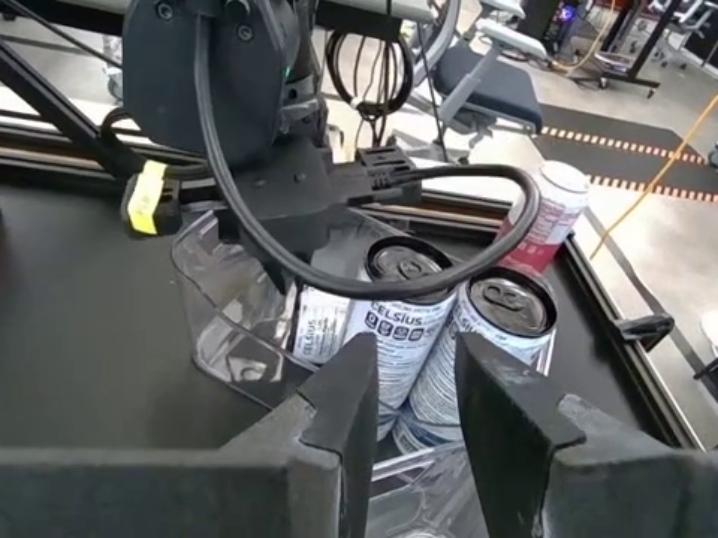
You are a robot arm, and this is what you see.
lens-to-spot at (534, 26) distance:
3592 mm
camera range to the spot at (522, 248):
515 mm
Euclidean the spot at (261, 181)–the spot at (522, 248):
355 mm
distant one of the spot at (261, 181), the spot at (590, 132):
the spot at (590, 132)
which nearer the spot at (27, 175) vs the spot at (518, 402):
the spot at (518, 402)
the spot at (18, 354) camera range:
353 mm
range the spot at (18, 354) to the spot at (27, 175):
220 mm
